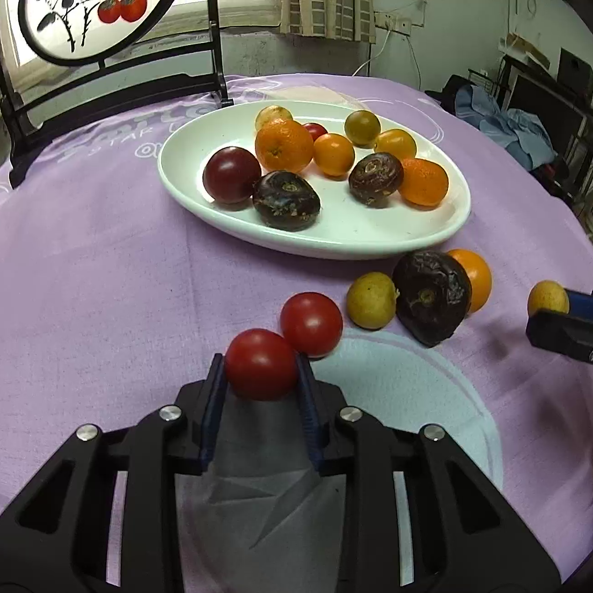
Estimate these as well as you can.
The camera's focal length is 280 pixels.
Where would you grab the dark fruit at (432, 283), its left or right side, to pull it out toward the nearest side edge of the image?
right
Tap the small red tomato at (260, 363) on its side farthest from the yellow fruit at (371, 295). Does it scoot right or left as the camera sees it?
right
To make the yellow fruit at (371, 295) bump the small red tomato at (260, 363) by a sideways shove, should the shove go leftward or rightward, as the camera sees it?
leftward
